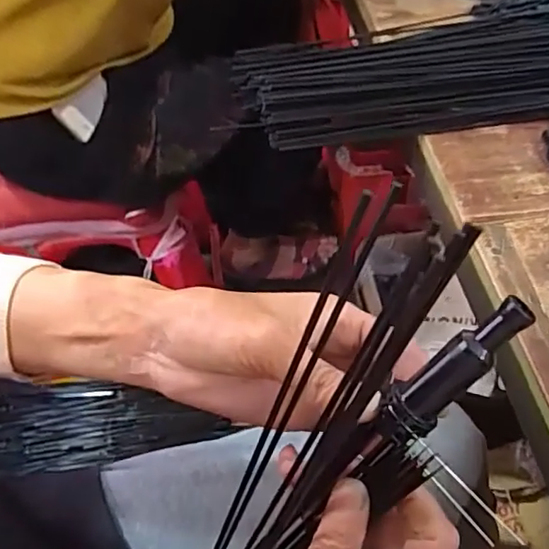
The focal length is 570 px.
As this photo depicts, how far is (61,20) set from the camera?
68.1 centimetres

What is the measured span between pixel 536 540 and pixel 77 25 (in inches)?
40.17

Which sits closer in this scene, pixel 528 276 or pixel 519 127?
pixel 528 276

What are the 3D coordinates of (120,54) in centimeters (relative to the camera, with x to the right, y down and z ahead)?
(-17.8, -25.5, 74.6)

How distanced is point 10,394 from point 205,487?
0.852 metres

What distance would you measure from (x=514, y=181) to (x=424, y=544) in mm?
342

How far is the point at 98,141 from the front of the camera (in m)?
0.796

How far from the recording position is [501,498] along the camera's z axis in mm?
958

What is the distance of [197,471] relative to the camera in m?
0.409

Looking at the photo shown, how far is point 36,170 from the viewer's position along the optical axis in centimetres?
84.9

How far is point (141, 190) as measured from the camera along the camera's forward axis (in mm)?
841

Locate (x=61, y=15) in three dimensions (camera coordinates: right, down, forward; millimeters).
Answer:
(-220, -267, 678)

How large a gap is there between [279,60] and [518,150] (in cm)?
22.7

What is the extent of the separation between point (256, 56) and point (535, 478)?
85.8cm

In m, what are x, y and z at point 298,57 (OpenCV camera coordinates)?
(0.025, -0.190, 0.544)

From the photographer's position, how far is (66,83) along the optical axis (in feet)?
2.393

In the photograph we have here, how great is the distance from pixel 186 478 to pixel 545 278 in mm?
302

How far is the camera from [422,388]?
216mm

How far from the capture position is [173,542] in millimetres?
390
